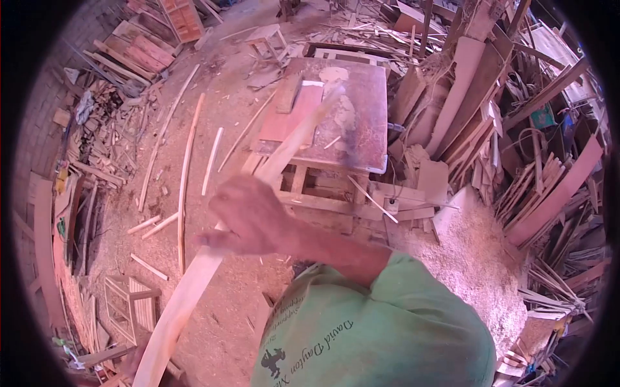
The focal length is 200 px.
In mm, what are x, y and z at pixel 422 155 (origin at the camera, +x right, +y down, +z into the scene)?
(799, -324, 1310)

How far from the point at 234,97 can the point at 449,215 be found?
235.7 centimetres

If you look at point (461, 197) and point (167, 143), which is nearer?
point (461, 197)

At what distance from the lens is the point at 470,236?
1232 millimetres

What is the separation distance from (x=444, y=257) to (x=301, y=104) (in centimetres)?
141.7

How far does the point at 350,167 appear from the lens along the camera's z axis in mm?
799

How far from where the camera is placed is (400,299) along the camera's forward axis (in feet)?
0.77

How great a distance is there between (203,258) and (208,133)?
1929mm

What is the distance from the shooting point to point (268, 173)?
0.33 metres

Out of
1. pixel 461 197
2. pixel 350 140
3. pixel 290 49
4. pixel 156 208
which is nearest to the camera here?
pixel 350 140

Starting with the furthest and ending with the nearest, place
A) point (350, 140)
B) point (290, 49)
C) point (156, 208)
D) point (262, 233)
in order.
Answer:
1. point (290, 49)
2. point (156, 208)
3. point (350, 140)
4. point (262, 233)

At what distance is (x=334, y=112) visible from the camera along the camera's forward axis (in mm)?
848

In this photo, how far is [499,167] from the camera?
121.1cm

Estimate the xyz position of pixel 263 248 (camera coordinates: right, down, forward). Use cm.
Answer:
(-7.3, 7.0, 26.2)

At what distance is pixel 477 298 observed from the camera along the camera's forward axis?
88.1cm

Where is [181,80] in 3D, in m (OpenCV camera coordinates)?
(-1.937, -1.704, 1.967)

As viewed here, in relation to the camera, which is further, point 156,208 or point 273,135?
point 156,208

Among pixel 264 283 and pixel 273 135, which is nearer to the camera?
pixel 273 135

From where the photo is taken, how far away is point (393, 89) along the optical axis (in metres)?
1.64

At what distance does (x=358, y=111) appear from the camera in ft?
2.75

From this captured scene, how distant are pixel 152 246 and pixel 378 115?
2.24 m

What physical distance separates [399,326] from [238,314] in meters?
1.62

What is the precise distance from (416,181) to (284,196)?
982 mm
